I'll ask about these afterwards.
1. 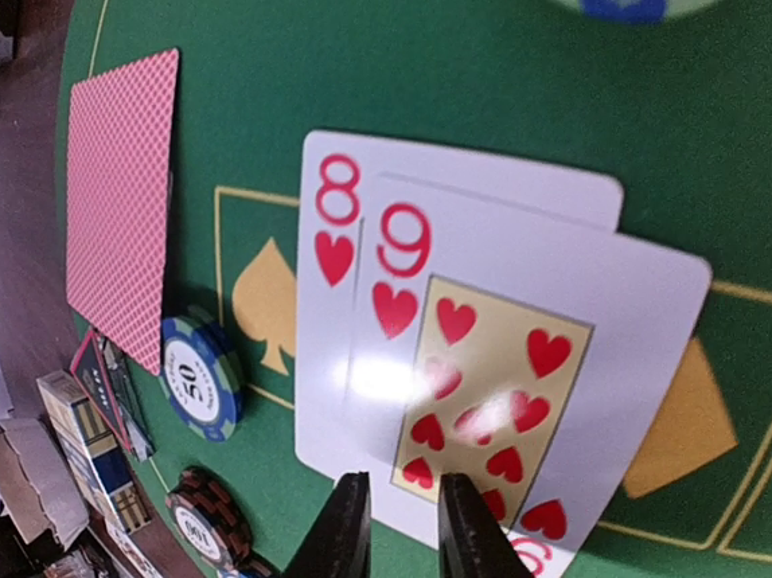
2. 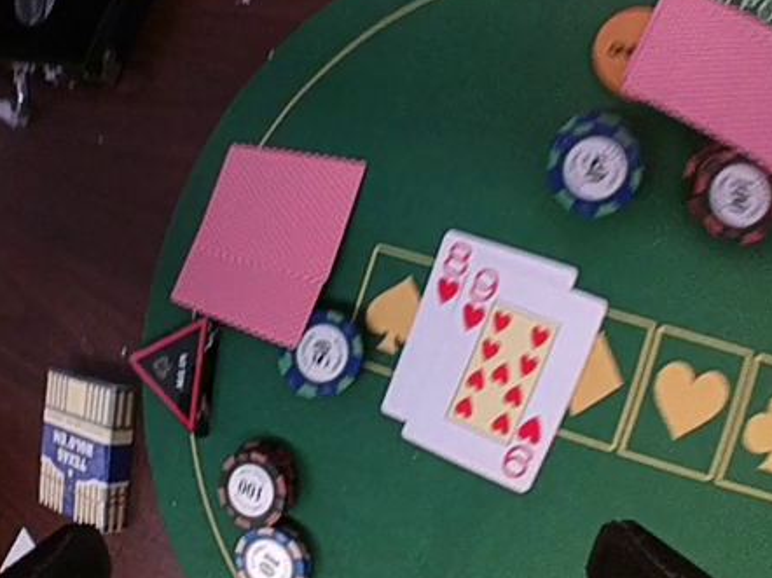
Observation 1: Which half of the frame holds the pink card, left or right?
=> left
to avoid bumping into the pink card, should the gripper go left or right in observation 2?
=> left
